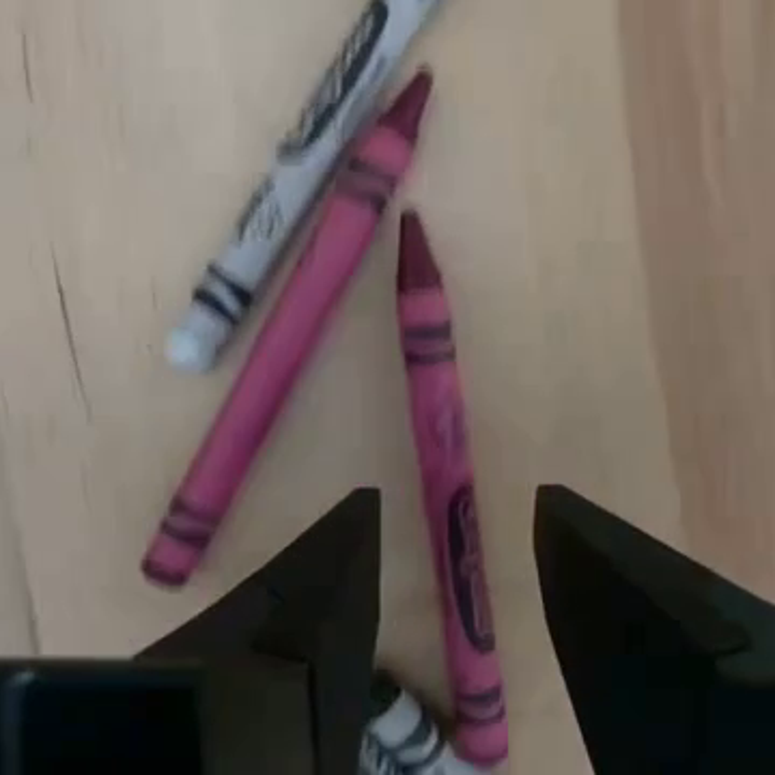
In the real world, the longest dimension of the pink crayon at <364, 186> is about 4 inches.
The pink crayon at <364, 186> sits 4 inches from the camera.
